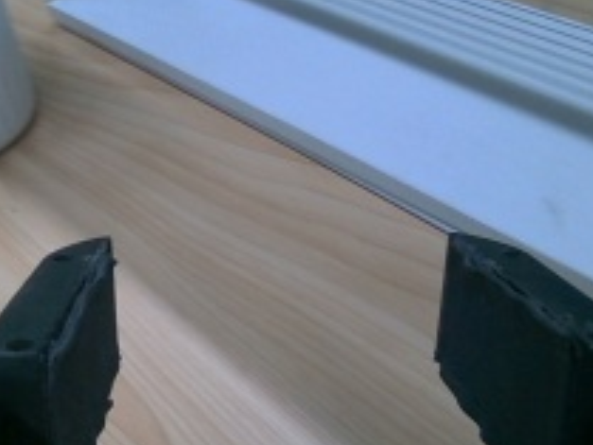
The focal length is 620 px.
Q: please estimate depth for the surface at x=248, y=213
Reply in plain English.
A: Relative to the camera, the surface at x=248, y=213 sits at a depth of 0.262 meters.
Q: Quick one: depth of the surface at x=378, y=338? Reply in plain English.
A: The camera is separated from the surface at x=378, y=338 by 0.223 meters.
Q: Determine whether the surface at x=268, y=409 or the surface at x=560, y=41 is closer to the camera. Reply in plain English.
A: Looking at the surface at x=268, y=409 and the surface at x=560, y=41, the camera sits closer to the surface at x=268, y=409.
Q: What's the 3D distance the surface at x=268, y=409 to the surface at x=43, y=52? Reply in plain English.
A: Taking depth into account, the surface at x=268, y=409 and the surface at x=43, y=52 are 0.254 meters apart.
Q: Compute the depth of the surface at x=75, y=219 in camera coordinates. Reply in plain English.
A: The surface at x=75, y=219 sits 0.257 meters from the camera.
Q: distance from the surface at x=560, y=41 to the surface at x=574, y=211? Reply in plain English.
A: Taking depth into account, the surface at x=560, y=41 and the surface at x=574, y=211 are 0.119 meters apart.
